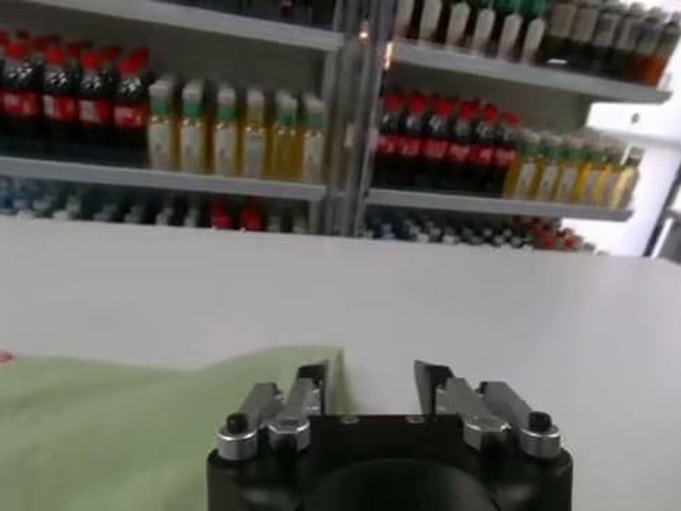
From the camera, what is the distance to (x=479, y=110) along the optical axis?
1242mm

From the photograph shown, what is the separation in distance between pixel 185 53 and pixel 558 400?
1259mm

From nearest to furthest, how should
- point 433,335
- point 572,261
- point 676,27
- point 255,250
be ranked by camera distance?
point 433,335 → point 255,250 → point 572,261 → point 676,27

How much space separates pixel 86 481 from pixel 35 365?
0.112 metres

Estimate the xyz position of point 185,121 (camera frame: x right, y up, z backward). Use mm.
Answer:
(-360, 310, -1062)

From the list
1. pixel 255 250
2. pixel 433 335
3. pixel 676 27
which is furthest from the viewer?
pixel 676 27

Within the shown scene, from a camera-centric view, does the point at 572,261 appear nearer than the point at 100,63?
Yes

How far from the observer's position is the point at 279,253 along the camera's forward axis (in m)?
0.608

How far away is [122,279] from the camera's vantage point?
0.494m

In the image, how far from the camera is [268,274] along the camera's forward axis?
0.555 meters

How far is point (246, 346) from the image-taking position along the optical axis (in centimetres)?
42.2

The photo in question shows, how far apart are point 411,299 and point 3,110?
3.216 feet

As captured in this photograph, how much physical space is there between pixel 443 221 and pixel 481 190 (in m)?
0.220

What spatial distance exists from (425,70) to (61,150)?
3.335ft

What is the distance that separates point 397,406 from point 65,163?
980mm

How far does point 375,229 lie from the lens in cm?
139.7

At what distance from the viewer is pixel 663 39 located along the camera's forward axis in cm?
124.8

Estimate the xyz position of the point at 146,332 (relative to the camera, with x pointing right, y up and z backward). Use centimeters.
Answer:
(-17.7, -7.0, -41.8)

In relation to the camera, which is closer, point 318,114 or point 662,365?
point 662,365

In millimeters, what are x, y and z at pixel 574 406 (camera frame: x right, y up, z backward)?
(214, -137, -408)

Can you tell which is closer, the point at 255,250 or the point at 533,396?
the point at 533,396

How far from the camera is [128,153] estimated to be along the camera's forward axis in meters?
1.076

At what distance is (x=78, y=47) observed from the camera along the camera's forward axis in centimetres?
110.8
